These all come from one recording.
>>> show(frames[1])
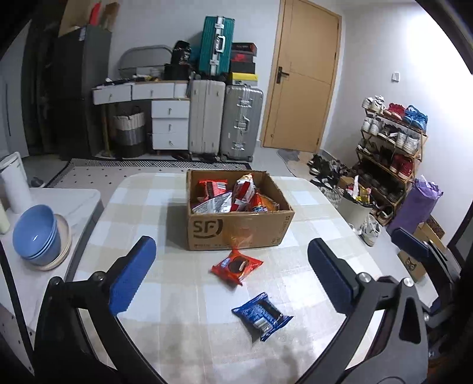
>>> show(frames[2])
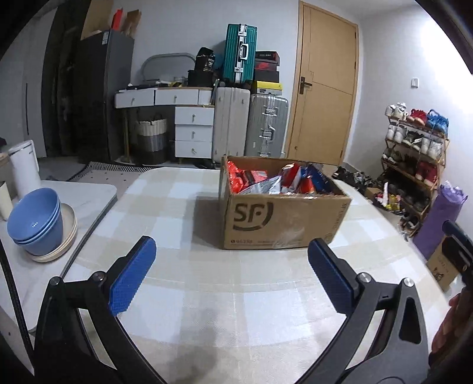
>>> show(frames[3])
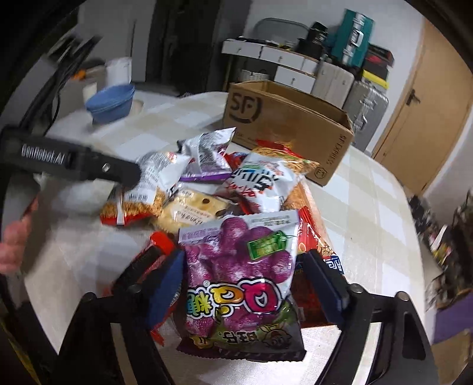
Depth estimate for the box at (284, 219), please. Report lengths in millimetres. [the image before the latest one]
301 millimetres.
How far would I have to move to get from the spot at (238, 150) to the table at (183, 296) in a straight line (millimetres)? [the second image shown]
2015 millimetres.
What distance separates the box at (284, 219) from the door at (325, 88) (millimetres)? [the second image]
3011 millimetres.
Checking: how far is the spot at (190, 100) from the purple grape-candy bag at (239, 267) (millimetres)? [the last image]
465 millimetres.
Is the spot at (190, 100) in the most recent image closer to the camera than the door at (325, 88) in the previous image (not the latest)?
Yes.
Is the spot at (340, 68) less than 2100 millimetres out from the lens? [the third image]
Yes.
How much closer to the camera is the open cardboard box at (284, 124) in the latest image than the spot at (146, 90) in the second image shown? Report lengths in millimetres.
1397 millimetres.
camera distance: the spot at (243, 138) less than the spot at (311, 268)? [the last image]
No.
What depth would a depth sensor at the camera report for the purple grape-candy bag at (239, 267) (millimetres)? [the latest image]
97 millimetres.
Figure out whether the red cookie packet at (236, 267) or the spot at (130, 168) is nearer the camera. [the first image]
The red cookie packet at (236, 267).
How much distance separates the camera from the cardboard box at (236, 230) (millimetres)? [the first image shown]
393 millimetres.
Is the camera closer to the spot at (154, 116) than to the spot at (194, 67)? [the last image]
Yes.
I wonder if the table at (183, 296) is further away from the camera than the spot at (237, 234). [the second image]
No.
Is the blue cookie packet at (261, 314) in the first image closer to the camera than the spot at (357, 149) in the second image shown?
Yes.
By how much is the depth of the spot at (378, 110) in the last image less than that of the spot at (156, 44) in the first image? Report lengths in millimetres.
502 millimetres.
